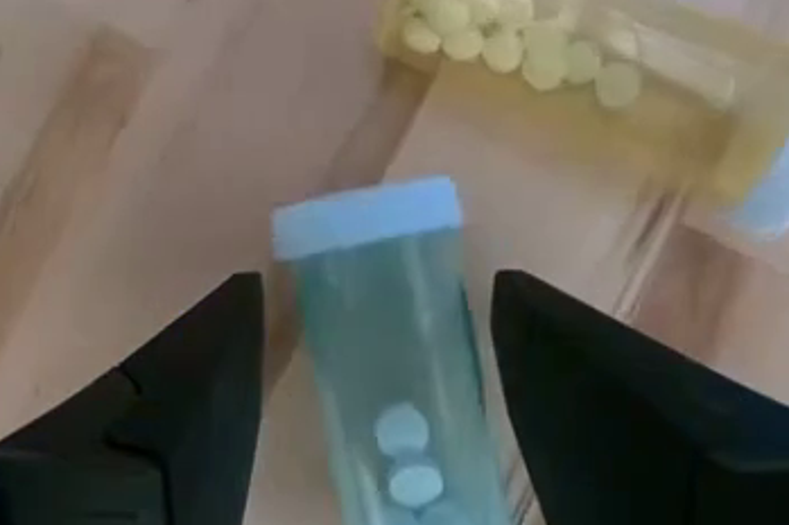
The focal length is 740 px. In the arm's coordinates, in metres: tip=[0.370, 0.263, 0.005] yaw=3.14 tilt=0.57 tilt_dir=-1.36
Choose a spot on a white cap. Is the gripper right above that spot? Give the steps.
White cap: at (403, 209)
Spot straight below the gripper: (391, 299)
Gap right in the image ~ 0.002 m
Gap up in the image ~ 0.013 m
Image right, in the arm's axes = (cos(yaw), sin(yaw)) = (cos(3.14), sin(3.14)) = (-1.000, 0.002)
Image up, in the arm's axes = (-sin(yaw), cos(yaw)) = (-0.002, -1.000)
Move = gap right * image right + gap up * image up = 0.002 * (-1.000, 0.002) + 0.013 * (-0.002, -1.000) = (-0.002, -0.013) m
Goal = tip + move = (0.370, 0.263) + (-0.002, -0.013) = (0.368, 0.250) m
Length of the move = sqrt((-0.002)**2 + (-0.013)**2) = 0.013 m
Lined up (within 0.02 m)? 0.013 < 0.02, so yes
